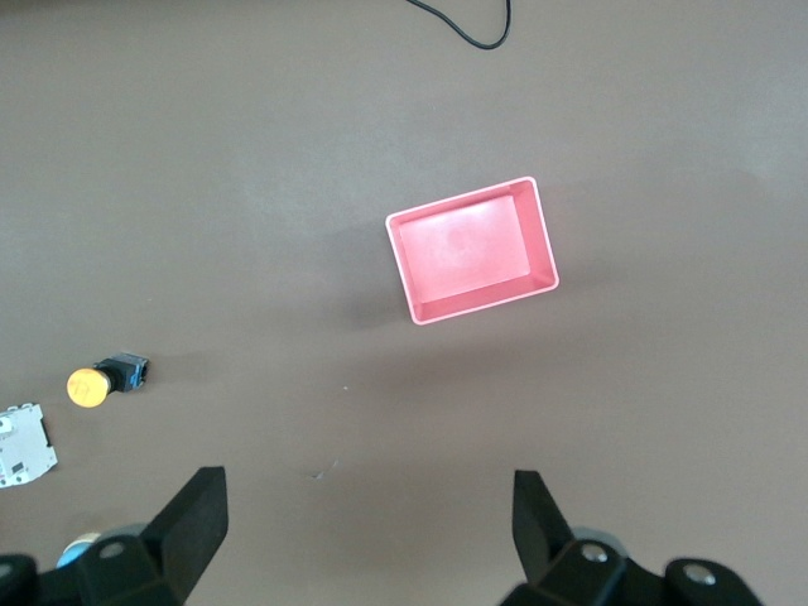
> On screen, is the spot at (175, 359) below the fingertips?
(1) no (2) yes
(1)
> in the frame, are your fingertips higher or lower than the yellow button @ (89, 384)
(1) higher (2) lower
(2)
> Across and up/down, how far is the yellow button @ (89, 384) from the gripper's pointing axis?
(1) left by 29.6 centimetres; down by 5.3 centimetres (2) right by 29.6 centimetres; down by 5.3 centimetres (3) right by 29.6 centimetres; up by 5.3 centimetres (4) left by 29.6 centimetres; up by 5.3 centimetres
(1)
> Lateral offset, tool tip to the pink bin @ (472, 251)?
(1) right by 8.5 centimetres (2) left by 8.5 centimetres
(1)
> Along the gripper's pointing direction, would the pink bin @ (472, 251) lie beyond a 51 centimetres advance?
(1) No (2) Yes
(1)
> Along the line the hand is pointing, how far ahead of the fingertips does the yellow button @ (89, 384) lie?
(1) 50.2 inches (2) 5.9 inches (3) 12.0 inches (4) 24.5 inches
(3)
